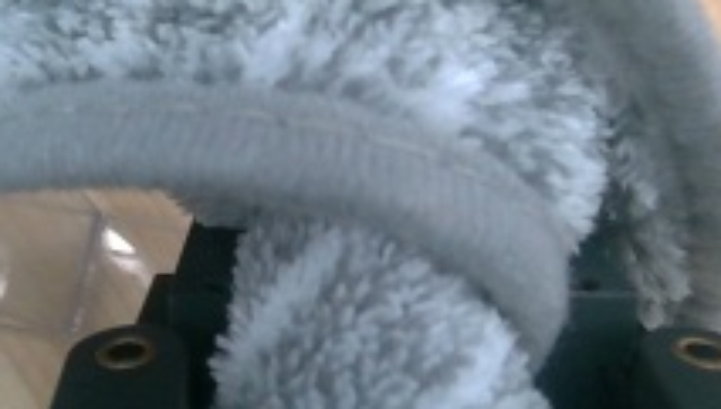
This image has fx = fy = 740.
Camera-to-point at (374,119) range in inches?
approx. 2.7 inches
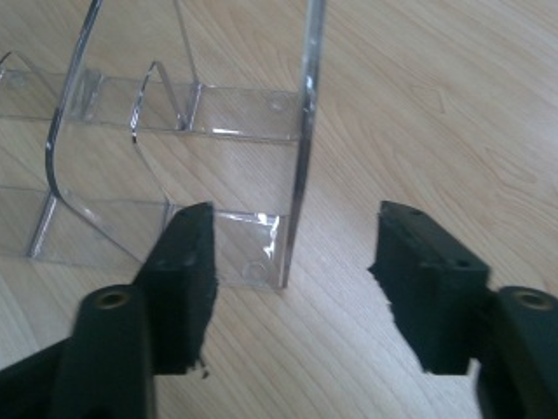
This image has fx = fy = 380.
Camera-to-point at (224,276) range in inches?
approx. 8.9 inches
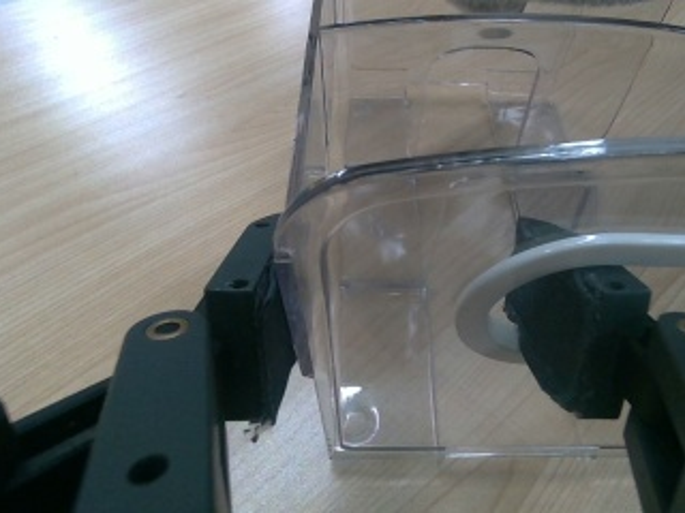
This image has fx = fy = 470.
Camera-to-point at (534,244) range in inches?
approx. 3.4 inches
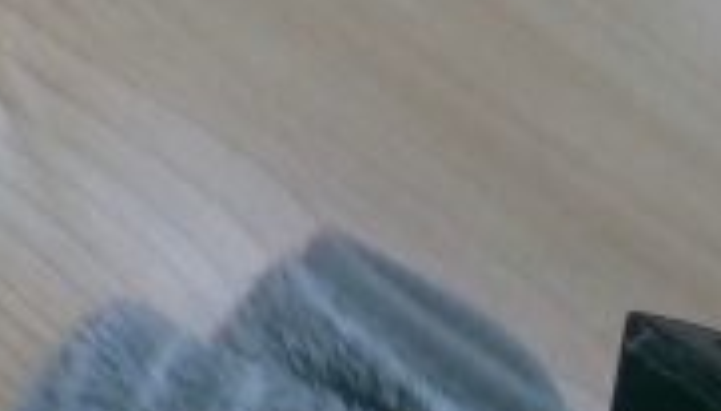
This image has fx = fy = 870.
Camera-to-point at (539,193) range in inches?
approx. 8.5 inches
